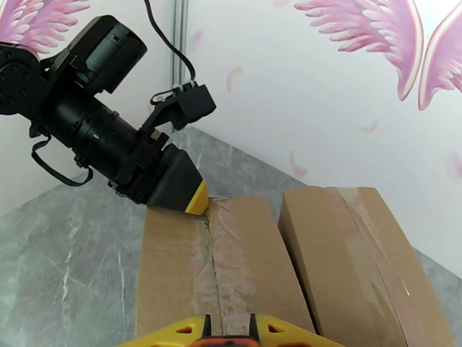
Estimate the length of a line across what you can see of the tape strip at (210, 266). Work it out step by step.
Real size ≈ 5.0 cm
Edges: (190, 267), (247, 265)
Size in pixels = √((247 - 190)² + (267 - 265)²) = 57 px
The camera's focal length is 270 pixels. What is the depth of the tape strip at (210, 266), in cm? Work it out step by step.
Distance = focal length × real size / size in pixels = 270 × 5.0 / 57 = 23.7 cm
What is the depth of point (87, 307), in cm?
32.2
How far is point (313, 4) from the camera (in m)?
0.409
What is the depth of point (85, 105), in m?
0.211
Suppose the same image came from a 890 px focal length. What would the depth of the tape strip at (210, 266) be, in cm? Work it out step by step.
Distance = focal length × real size / size in pixels = 890 × 5.0 / 57 = 78.1 cm
